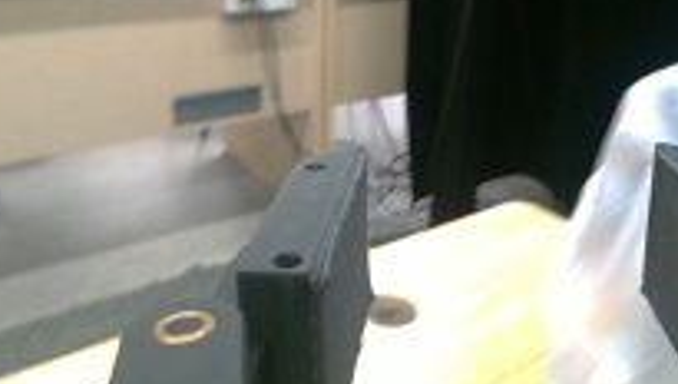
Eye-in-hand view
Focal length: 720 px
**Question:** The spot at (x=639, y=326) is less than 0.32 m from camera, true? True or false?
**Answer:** True.

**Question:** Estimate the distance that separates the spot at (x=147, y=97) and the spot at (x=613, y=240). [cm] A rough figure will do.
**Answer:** The distance is about 148 cm.

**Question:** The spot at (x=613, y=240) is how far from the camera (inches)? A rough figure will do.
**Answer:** Depth: 8 in.

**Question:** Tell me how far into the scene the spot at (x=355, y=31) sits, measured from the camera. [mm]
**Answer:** About 1781 mm from the camera.

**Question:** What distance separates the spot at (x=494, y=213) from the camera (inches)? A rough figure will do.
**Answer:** The depth is 30 in.

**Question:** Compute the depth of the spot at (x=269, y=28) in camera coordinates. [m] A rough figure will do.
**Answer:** Approximately 1.66 m.

